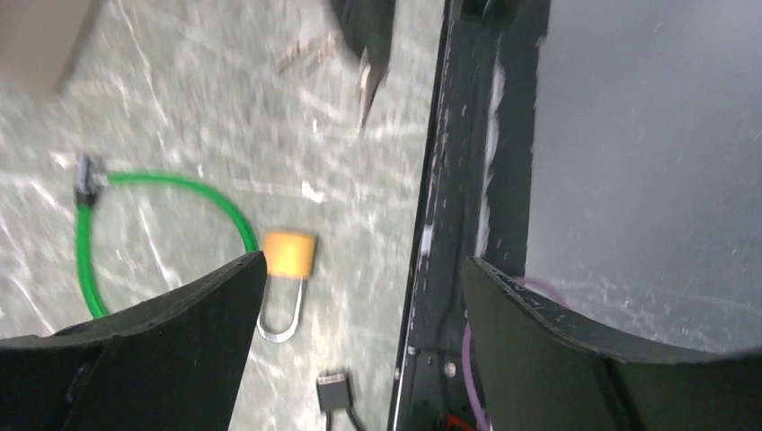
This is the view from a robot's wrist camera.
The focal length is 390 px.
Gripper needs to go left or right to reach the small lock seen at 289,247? Left
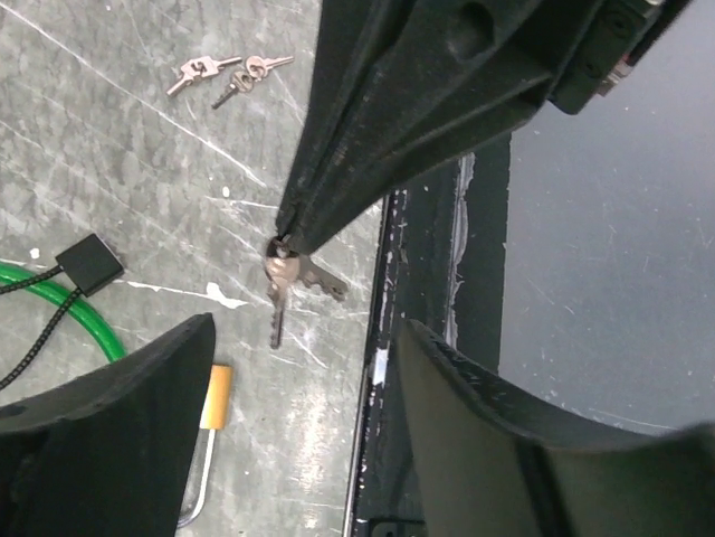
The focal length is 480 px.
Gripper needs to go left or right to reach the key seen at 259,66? Left
